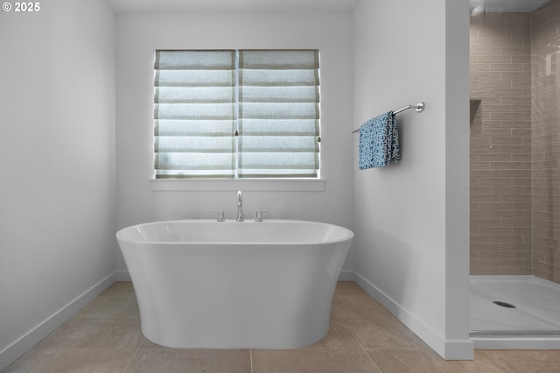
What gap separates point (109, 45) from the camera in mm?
2936

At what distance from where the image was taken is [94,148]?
103 inches

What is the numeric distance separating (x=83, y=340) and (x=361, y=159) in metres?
2.26

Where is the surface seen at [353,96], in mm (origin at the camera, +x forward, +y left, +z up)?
(3096, -723, 887)

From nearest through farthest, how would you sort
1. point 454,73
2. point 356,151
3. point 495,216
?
point 454,73, point 495,216, point 356,151

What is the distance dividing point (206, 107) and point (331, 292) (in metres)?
2.14

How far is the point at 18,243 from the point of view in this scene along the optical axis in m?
1.75

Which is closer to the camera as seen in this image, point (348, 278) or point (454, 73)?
point (454, 73)

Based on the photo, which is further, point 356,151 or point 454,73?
point 356,151

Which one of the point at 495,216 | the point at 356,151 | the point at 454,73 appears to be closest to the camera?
the point at 454,73

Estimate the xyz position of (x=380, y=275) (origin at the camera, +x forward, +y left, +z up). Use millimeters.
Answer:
(2488, -796, -706)

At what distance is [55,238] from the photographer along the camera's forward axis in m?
2.08

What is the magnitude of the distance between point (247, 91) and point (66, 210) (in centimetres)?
186

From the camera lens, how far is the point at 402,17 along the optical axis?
2.11 m

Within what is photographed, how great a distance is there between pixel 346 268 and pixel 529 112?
2.03 meters

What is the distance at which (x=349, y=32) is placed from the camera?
310 cm

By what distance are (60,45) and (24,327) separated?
5.97 feet

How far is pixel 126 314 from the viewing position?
2.24m

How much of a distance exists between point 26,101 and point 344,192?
254cm

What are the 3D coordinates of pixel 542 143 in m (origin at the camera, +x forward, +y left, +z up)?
(2.45, -2.05, 0.34)

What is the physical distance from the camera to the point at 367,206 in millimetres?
2754

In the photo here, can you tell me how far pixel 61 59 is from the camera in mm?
2186

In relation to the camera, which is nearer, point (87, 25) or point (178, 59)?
point (87, 25)
